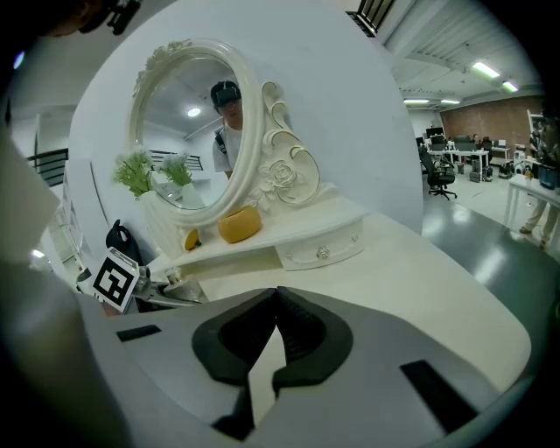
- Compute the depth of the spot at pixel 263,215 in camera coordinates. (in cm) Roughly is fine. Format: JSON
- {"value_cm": 35}
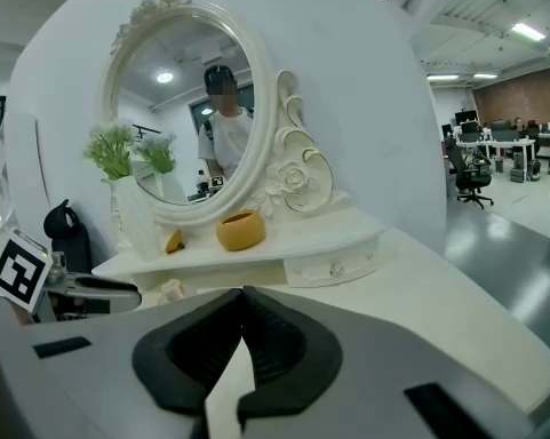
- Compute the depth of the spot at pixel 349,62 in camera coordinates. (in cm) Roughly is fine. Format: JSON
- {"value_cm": 31}
